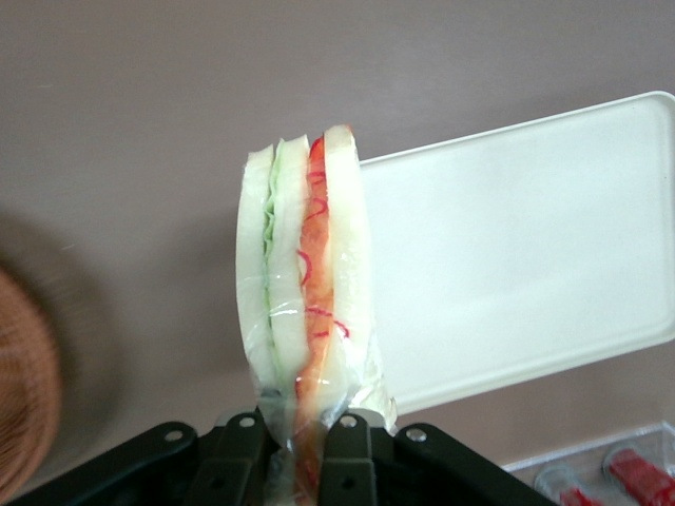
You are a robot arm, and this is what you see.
What depth does the camera see the point at (384,468) at, in cm?
10.6
What's the distance to the tray near (526,241) from the camera position, in cm?
42.0
I want to know how far the point at (566,61) is from the camera. In cm, please.
38.8
Estimate how far the tray near (526,241) lies from the point at (623,137) in the physical scene. In cm, please.
14.0
